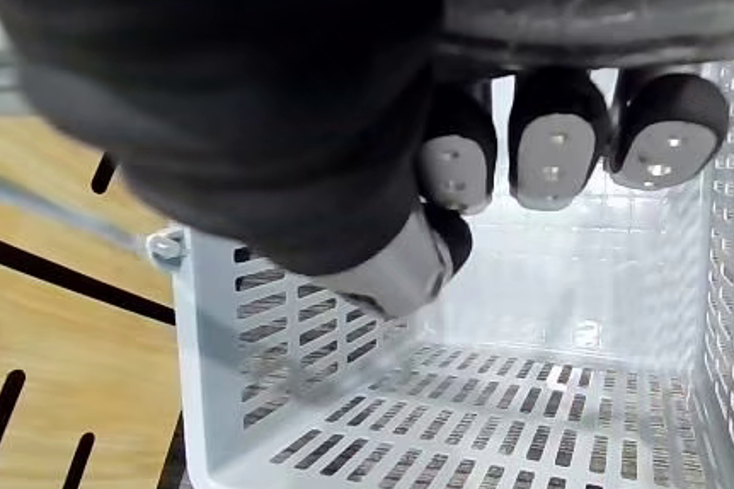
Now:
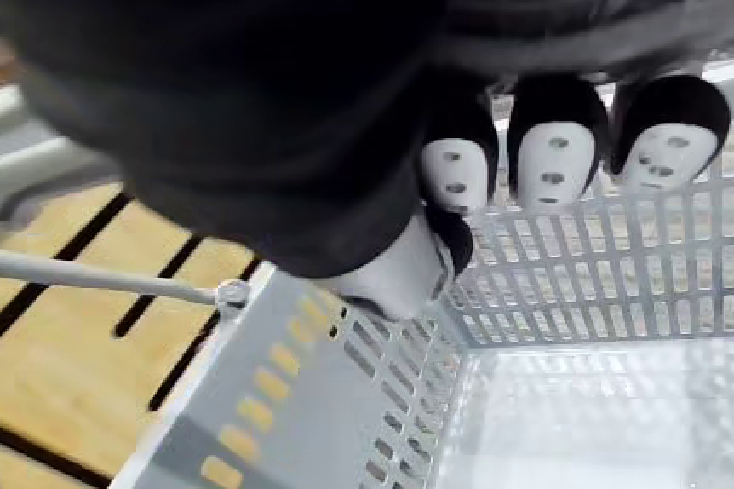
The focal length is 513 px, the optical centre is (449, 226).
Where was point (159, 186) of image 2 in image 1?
on the gripper
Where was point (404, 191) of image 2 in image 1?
on the gripper
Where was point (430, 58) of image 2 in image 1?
on the gripper
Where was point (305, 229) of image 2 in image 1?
on the gripper
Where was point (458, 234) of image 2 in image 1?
on the gripper
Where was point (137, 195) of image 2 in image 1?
on the gripper
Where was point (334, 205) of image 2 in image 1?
on the gripper
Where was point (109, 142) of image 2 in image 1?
on the gripper
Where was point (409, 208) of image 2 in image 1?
on the gripper
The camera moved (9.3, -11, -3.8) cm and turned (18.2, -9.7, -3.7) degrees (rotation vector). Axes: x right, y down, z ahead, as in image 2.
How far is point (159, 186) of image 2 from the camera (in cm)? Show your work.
In image 1: it moves with the camera, so can't triangulate
Estimated depth ≈ 6.3 cm
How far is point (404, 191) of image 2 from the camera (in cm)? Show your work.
In image 1: it moves with the camera, so can't triangulate
Estimated depth ≈ 7.8 cm
